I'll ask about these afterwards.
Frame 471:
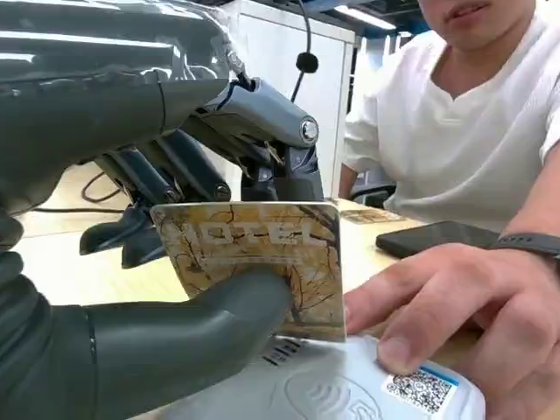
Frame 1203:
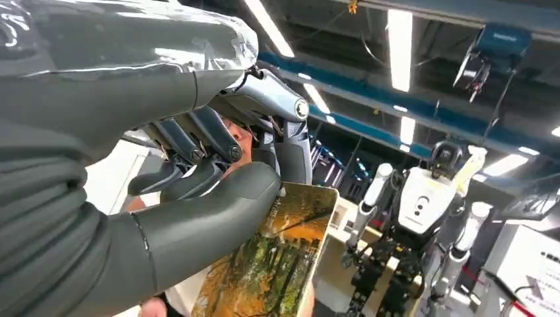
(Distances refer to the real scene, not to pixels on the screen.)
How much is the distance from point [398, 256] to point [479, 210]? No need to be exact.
535 millimeters
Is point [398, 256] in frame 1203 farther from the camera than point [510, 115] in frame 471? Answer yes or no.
Yes
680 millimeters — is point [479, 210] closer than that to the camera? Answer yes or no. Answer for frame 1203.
No
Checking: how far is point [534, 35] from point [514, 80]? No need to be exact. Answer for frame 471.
60 millimeters
